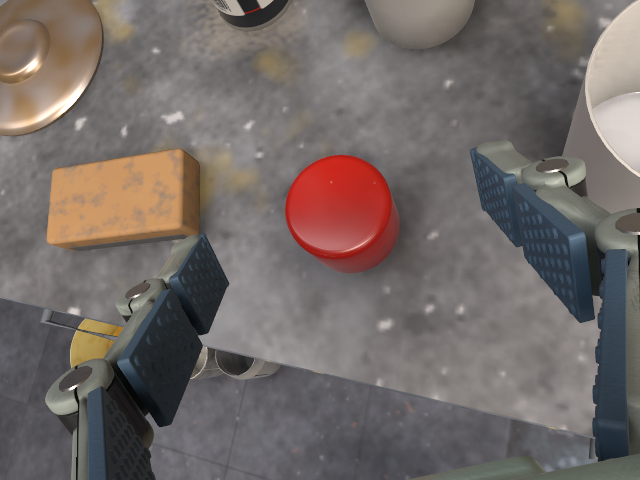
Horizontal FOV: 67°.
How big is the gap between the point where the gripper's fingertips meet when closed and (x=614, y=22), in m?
0.15

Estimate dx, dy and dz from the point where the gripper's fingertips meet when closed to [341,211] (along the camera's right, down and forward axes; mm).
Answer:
(5, -15, 107)

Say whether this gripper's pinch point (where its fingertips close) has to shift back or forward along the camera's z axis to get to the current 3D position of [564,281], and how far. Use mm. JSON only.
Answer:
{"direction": "back", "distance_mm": 58}

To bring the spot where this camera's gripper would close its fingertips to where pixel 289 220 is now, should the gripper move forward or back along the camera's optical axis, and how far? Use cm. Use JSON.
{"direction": "forward", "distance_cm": 11.4}

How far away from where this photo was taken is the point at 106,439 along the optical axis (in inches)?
3.79

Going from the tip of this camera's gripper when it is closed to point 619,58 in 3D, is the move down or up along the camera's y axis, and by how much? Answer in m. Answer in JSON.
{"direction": "up", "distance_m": 0.086}

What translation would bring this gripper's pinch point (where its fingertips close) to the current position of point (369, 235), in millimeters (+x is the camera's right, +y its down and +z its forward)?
(20, -1, 100)

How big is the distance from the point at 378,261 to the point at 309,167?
2.98 inches

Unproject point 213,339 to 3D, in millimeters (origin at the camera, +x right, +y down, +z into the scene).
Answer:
(-74, 69, 333)

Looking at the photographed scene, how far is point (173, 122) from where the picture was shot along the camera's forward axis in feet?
1.25

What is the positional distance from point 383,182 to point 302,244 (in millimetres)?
59

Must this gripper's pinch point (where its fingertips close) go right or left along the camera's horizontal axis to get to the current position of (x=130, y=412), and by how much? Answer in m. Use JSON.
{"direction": "left", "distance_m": 0.056}

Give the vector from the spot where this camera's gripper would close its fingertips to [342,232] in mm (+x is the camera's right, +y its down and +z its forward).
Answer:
(5, -3, 104)

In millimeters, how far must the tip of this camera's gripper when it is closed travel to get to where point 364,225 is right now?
103

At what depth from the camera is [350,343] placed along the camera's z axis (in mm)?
310

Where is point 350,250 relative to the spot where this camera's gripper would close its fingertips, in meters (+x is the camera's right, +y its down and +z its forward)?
(0.009, 0.007, 0.101)

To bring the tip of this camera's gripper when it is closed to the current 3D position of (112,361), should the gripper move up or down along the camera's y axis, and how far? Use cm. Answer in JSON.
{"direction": "down", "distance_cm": 3.3}

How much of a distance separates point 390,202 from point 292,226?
59 millimetres

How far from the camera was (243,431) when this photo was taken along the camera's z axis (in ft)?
3.73

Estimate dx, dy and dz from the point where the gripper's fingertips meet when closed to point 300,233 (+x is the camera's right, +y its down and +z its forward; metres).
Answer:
(-0.019, -0.002, 0.110)
